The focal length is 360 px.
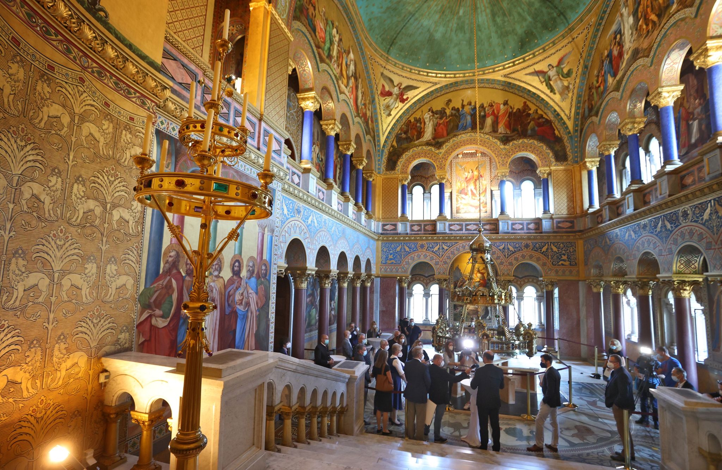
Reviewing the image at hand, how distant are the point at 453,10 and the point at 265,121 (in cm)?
1156

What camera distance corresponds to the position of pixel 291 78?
1163cm

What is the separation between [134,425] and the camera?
388 cm

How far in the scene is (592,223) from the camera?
1486cm

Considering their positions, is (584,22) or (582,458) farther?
(584,22)

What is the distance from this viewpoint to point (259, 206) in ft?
7.63

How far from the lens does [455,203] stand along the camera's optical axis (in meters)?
18.1

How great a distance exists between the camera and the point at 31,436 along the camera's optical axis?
290cm

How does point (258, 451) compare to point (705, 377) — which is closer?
point (258, 451)

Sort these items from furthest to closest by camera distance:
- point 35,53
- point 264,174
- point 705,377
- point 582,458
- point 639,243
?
point 639,243
point 705,377
point 582,458
point 35,53
point 264,174

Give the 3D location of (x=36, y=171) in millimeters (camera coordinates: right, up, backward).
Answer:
(-2665, 525, -2973)

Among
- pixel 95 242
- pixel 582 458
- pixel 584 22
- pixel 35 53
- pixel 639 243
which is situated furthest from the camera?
pixel 584 22

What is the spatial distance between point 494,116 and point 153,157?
16.5 metres

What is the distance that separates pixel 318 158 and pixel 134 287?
9.92 metres

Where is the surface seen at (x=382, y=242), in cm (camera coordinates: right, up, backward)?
(106, -36, -1798)

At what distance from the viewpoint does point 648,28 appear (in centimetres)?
1048

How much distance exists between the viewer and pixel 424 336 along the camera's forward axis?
18.3 m

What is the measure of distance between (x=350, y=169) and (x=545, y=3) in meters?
9.94

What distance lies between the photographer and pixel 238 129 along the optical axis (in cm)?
255

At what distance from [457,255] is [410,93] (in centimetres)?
817

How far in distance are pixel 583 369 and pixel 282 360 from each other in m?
13.2

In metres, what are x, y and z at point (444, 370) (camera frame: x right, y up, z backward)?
(1.45, -2.35, -6.29)

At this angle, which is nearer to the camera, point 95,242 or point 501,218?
point 95,242
